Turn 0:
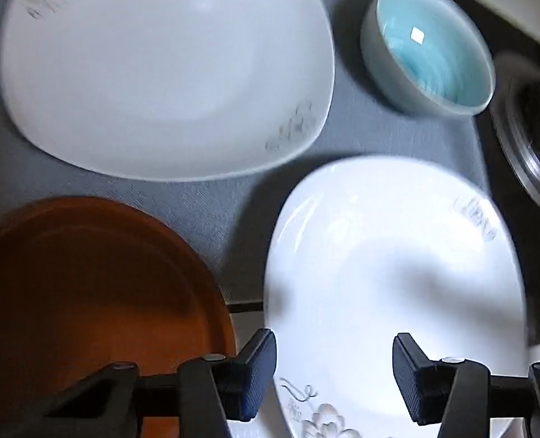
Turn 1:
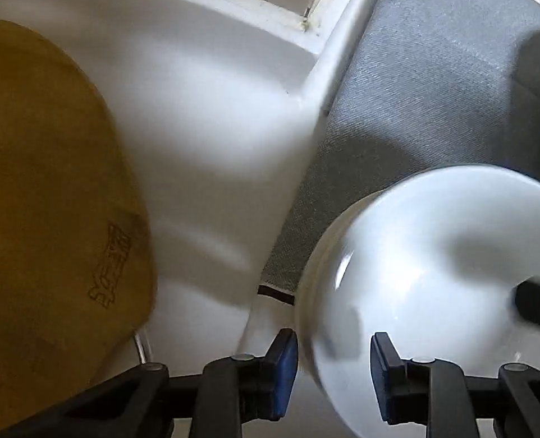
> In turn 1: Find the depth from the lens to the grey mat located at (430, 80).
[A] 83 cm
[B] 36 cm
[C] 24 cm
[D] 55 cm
C
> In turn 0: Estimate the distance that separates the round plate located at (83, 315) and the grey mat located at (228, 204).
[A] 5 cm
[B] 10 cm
B
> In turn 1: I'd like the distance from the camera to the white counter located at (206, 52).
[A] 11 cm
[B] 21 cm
B
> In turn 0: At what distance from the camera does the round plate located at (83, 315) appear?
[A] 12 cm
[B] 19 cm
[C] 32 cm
B
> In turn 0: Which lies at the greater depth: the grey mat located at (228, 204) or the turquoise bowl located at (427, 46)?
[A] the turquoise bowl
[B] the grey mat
A
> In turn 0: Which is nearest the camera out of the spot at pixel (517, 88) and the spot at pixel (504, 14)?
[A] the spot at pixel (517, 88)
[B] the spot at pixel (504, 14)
A
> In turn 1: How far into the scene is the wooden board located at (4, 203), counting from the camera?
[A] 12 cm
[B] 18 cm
B
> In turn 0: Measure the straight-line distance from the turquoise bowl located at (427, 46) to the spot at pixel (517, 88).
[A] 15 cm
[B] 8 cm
A
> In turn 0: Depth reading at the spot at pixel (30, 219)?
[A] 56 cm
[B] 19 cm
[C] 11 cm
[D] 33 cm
B
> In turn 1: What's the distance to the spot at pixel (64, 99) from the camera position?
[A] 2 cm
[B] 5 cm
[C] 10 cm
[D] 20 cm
D
